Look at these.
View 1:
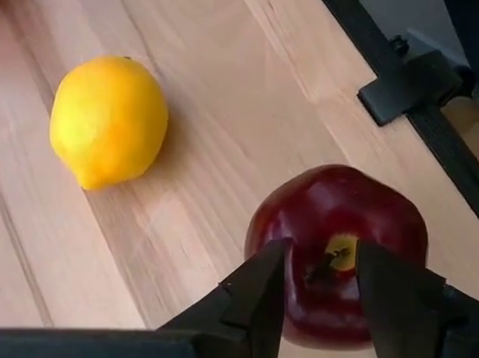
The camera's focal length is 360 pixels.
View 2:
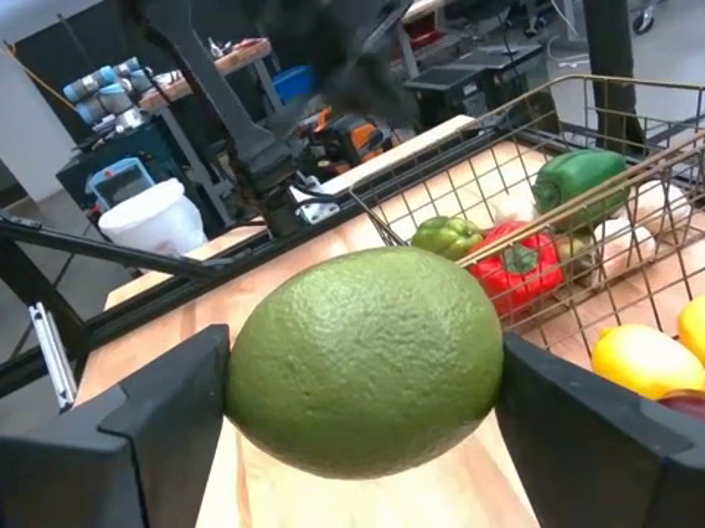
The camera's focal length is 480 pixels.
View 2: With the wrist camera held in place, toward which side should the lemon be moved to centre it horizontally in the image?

Left

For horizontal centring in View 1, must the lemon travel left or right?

Right

